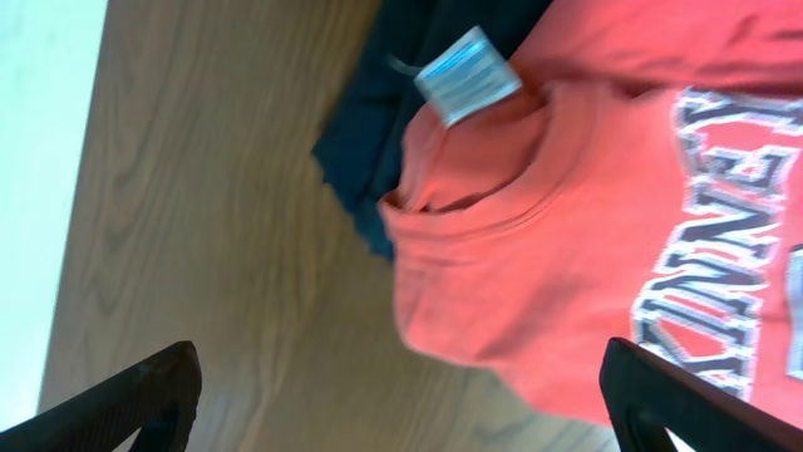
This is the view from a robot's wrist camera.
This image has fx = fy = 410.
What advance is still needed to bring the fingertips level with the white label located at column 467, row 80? around 11.2 centimetres
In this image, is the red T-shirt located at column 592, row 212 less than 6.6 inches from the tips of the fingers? yes
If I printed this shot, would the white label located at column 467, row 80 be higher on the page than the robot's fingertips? yes
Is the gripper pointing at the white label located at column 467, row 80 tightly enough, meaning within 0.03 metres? no
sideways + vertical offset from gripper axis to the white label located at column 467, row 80 right 2.9 centimetres, then up 5.5 centimetres
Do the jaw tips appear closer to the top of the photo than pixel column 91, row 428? yes
